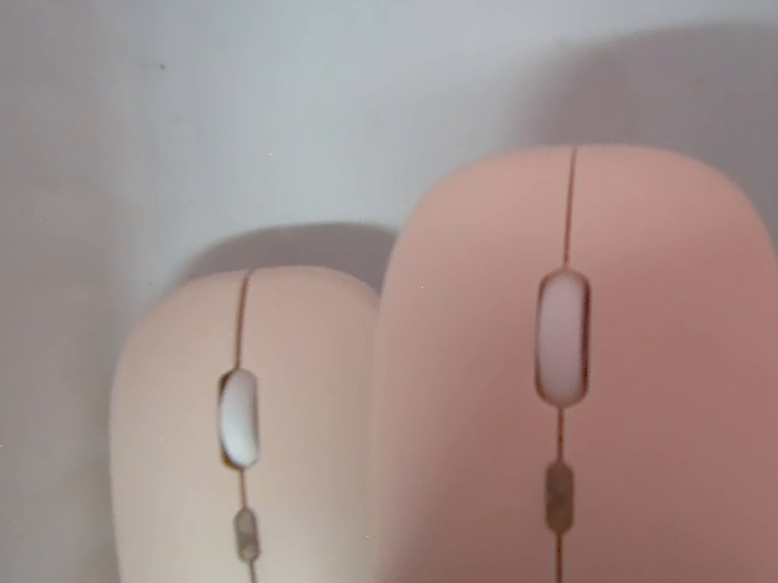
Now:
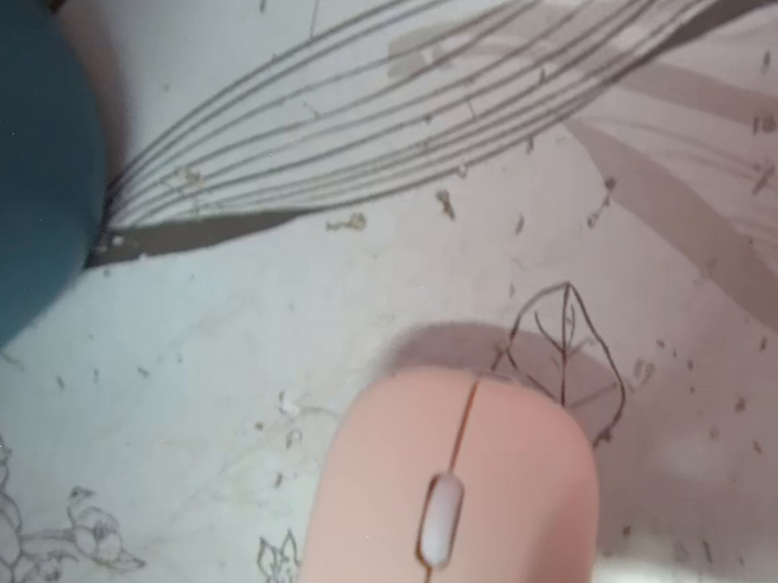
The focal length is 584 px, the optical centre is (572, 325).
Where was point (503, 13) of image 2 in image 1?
out of view
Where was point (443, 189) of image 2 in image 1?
out of view
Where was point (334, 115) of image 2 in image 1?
out of view
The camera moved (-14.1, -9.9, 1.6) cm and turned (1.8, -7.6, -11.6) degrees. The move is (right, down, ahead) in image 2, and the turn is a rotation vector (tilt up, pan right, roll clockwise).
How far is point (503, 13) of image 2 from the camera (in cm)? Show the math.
Match in image 1: out of view, so can't triangulate
Depth by eye ≈ 11.9 cm
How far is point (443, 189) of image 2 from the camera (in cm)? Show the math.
Match in image 1: out of view, so can't triangulate
Depth by eye ≈ 12.4 cm
